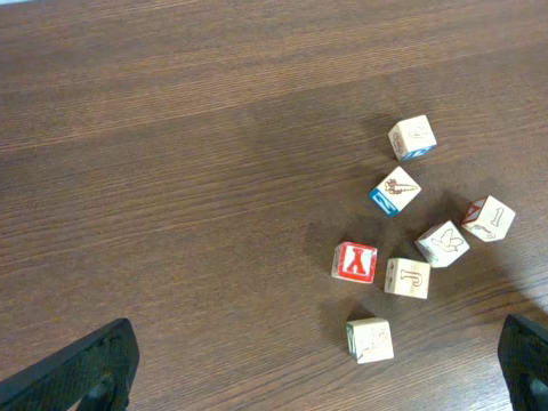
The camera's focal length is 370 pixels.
> Scanning upward from the bottom edge of the image, which of the blue-marked cube seen at (396, 190) or the red-faced cube seen at (354, 264) do you hit first?
the red-faced cube
> With col = 1 - int(2 * x / width), which index would the blue-marked cube seen at (396, 190) get, column 0 or column 1?
column 0
